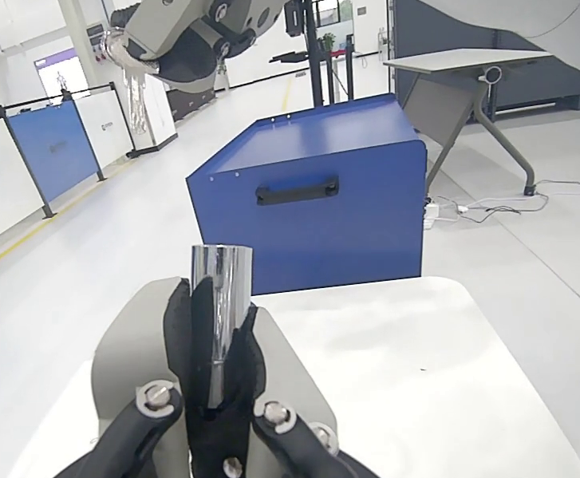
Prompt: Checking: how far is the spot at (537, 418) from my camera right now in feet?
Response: The camera is 1.3 ft from the spot at (537, 418).

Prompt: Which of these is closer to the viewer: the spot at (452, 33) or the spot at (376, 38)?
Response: The spot at (452, 33), it seems.

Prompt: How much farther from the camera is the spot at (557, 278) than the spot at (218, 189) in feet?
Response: Just about 3.3 ft.

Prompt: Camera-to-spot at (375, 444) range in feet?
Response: Close to 1.3 ft.

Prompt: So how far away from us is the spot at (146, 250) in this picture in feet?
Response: 8.8 ft or so.

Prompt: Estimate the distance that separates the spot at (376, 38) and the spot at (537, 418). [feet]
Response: Roughly 22.6 ft in a straight line.

